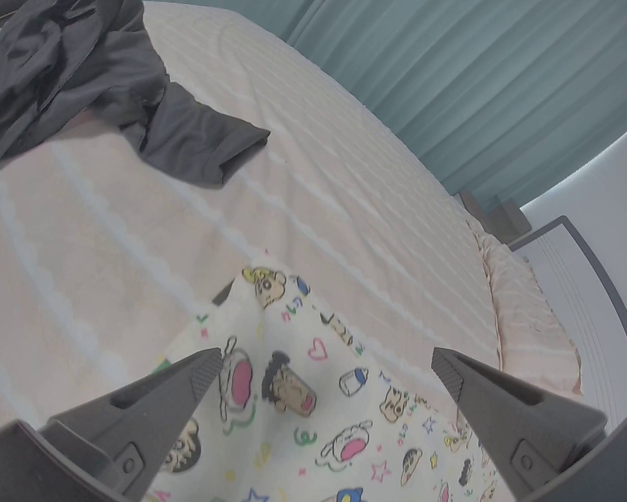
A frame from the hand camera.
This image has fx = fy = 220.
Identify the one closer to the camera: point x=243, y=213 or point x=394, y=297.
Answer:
Point x=243, y=213
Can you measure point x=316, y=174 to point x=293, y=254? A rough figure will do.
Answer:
17 cm
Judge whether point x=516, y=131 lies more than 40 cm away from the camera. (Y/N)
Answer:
Y
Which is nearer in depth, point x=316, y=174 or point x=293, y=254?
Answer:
Point x=293, y=254
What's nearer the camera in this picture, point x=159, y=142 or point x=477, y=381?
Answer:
Point x=477, y=381
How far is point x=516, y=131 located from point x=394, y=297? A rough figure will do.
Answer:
139 cm
